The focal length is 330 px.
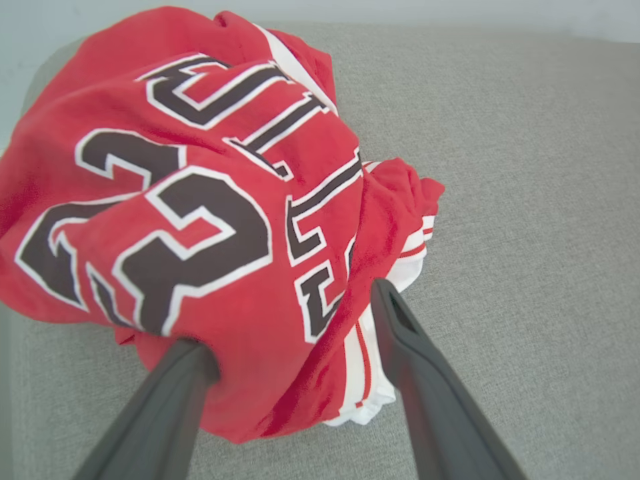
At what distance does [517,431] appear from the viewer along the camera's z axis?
18.2 centimetres

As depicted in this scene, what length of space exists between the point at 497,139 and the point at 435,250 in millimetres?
137

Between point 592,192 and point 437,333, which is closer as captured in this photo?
point 437,333

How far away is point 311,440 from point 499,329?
138 mm

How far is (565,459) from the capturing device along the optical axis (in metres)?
0.181

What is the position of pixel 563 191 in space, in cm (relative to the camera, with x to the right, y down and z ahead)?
(20.6, -4.1, 28.1)

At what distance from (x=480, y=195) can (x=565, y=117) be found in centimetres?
15.5

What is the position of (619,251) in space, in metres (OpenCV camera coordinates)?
(0.240, 0.009, 0.262)

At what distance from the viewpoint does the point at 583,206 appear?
279 millimetres

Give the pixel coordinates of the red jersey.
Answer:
[184, 220]

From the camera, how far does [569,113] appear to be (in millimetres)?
328

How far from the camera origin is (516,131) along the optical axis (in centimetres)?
30.3

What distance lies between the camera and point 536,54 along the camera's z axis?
1.180 ft

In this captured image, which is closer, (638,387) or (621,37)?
(638,387)

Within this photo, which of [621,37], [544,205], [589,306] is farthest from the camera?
[621,37]

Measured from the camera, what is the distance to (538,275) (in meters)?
0.236

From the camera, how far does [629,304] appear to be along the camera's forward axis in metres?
0.239

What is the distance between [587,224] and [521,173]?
2.62 inches
